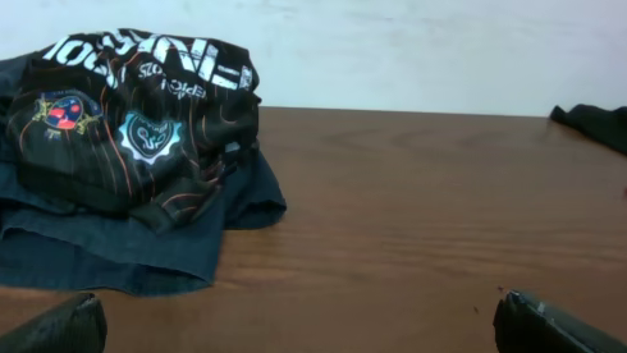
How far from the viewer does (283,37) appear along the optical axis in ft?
1.866

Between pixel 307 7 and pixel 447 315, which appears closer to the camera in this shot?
pixel 447 315

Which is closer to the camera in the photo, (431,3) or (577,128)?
(431,3)

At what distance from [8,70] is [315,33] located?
364 mm

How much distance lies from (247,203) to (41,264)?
0.163 metres

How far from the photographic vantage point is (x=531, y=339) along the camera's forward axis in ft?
0.273

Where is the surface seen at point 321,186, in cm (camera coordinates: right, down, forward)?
(0.9, 1.0, 45.8)

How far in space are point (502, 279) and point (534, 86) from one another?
0.445 meters

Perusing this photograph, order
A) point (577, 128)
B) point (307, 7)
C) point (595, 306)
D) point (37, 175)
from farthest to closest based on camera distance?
point (577, 128) → point (307, 7) → point (595, 306) → point (37, 175)

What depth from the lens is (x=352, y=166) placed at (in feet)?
1.647

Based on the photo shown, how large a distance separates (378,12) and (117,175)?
425mm

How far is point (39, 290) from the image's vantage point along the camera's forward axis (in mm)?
293

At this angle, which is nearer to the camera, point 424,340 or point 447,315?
point 424,340

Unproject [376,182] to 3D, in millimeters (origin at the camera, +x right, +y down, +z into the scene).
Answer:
(72, 6, 480)

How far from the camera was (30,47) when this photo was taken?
0.511m

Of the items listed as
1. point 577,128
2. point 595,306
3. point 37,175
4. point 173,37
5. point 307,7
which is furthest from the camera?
point 577,128

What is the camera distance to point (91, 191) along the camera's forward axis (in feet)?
0.993

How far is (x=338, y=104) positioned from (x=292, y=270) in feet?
1.161

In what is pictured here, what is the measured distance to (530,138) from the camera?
640mm

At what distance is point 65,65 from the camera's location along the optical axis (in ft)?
1.095

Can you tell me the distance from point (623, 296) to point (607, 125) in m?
0.416

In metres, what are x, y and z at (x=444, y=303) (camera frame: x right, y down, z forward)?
(0.104, 0.102, 0.336)

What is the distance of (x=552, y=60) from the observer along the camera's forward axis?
2.193 feet
